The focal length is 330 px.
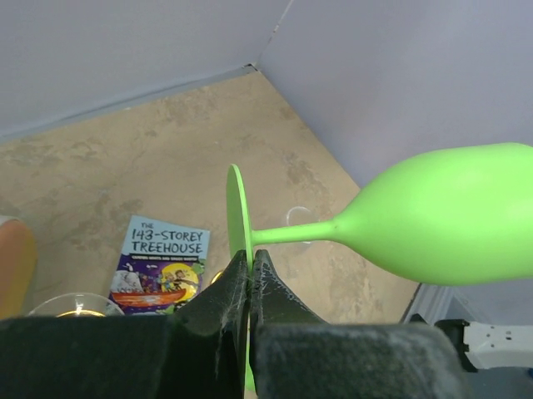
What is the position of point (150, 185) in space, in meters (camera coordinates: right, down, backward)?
(-0.214, -0.030, -0.580)

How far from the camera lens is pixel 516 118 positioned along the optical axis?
0.619m

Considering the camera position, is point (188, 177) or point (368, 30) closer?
point (188, 177)

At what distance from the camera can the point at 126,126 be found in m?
0.613

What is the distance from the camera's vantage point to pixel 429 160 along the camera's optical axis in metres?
0.171

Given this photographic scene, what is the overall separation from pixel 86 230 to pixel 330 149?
2.107 ft

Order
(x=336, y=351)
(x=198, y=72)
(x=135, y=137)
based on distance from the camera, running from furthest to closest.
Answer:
(x=198, y=72) > (x=135, y=137) > (x=336, y=351)

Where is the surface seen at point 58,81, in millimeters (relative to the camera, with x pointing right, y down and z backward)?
(-336, -191, -506)

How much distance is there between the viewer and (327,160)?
0.861 metres

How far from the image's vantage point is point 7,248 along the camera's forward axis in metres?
0.258

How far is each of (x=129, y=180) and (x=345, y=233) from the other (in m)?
0.493

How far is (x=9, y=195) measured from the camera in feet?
1.526

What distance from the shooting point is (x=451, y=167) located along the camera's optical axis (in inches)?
6.38

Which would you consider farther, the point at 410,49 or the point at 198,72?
the point at 198,72

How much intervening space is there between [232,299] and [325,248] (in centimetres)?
64.2

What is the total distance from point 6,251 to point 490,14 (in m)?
0.783

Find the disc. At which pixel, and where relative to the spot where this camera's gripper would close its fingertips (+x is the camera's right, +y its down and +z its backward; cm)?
[250,259], offset (0.0, -0.2, 1.9)

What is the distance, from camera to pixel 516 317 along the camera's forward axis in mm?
806
